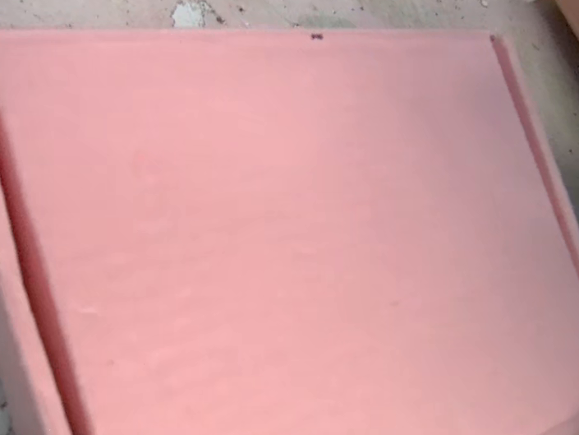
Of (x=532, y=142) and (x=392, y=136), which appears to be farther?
(x=532, y=142)

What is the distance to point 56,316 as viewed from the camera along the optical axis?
0.087 metres

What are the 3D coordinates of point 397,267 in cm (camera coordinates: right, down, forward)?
(2.4, 1.2, 13.9)

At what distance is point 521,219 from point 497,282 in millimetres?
21

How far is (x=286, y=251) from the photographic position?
122 millimetres

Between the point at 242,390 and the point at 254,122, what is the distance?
55 millimetres

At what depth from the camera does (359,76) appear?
152 millimetres

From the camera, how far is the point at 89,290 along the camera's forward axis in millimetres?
91

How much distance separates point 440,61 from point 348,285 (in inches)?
2.81

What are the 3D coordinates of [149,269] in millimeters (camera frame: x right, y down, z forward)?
(-26, 9, 100)

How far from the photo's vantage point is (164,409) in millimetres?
91

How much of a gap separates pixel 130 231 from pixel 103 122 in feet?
0.067

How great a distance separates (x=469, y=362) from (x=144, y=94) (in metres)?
0.095

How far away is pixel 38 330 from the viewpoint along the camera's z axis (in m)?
0.087

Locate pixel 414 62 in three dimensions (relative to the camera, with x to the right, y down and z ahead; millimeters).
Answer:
(29, -35, 166)

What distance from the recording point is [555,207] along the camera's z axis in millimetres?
179

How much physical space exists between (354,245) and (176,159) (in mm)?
45

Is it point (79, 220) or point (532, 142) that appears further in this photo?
point (532, 142)

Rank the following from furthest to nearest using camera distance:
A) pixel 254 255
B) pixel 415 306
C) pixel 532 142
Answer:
pixel 532 142 > pixel 415 306 > pixel 254 255

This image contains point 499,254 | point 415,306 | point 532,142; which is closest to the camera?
point 415,306

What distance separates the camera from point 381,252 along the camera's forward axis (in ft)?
0.452

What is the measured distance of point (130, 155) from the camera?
0.107 metres
